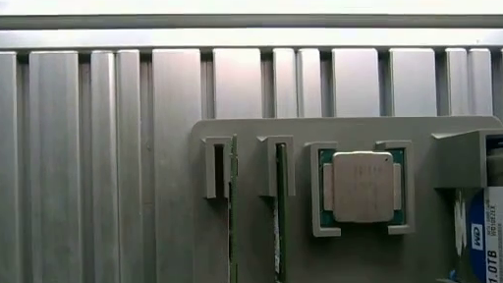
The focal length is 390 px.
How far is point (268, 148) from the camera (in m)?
0.22
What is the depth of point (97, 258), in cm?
24.7
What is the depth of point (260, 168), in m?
0.24
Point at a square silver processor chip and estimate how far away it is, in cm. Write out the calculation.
Location: (363, 179)
Opposite edges: (363, 151), (363, 222)
Size in the image = 222 - 151 = 71 px
True size ~ 4.3 cm
Distance from the camera = focal length * true size / size in the image = 390 * 4.3 / 71 = 23.6 cm
